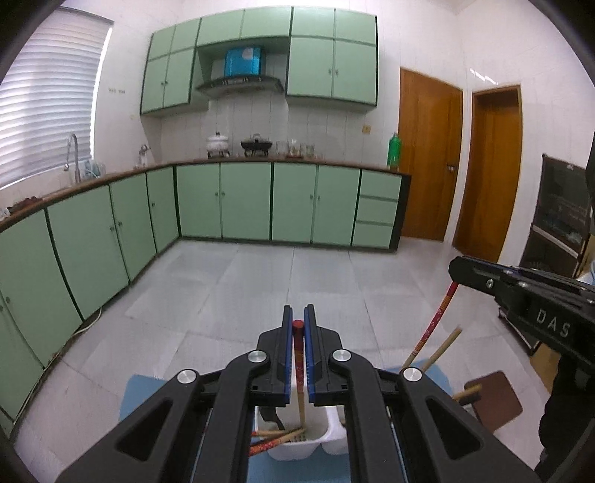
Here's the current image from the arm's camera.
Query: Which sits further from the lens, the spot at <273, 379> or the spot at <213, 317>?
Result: the spot at <213, 317>
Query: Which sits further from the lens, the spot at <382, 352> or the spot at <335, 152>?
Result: the spot at <335, 152>
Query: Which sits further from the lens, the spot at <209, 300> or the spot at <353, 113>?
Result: the spot at <353, 113>
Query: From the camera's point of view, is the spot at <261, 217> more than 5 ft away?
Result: yes
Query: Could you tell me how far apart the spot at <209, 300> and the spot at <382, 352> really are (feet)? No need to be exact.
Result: 3 ft
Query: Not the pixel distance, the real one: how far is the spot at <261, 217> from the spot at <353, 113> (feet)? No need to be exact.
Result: 5 ft
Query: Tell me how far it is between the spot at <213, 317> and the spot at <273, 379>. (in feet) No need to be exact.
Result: 4 ft
